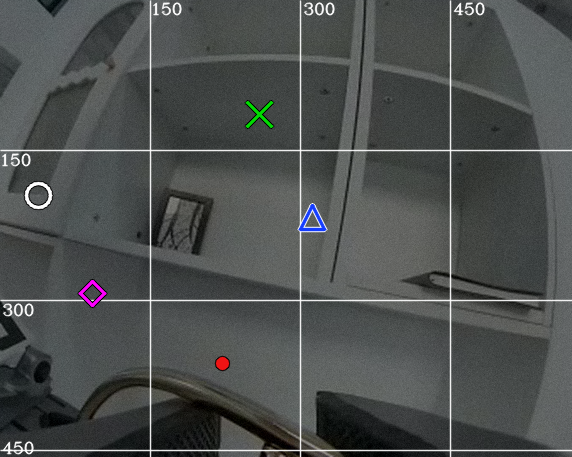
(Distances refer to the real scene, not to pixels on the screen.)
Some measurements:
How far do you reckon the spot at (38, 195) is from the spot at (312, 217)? 527 millimeters.
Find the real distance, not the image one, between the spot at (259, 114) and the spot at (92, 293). 470 millimeters.
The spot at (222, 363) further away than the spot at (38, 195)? Yes.
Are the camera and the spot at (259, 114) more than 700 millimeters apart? No.
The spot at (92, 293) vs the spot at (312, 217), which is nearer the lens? The spot at (92, 293).
